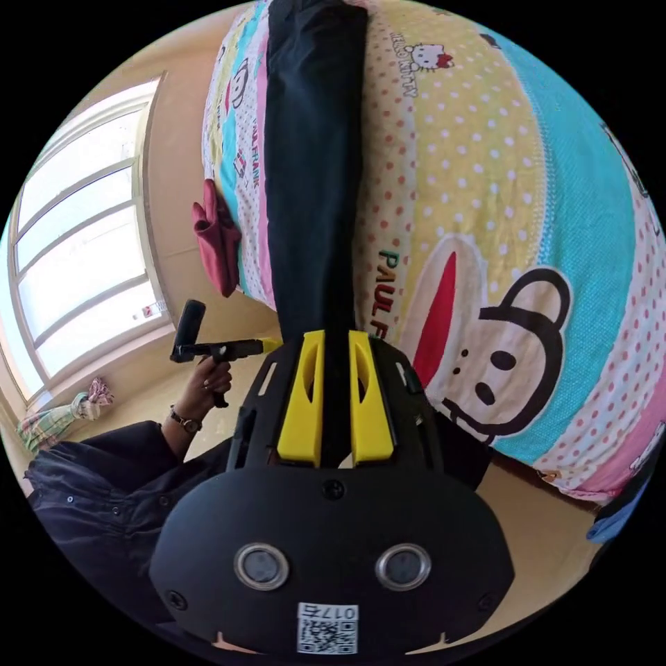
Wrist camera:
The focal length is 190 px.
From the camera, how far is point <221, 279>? About 548 mm from the camera.
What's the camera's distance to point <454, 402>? Roughly 195 mm from the viewpoint.
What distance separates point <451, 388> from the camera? Its depth is about 192 mm.
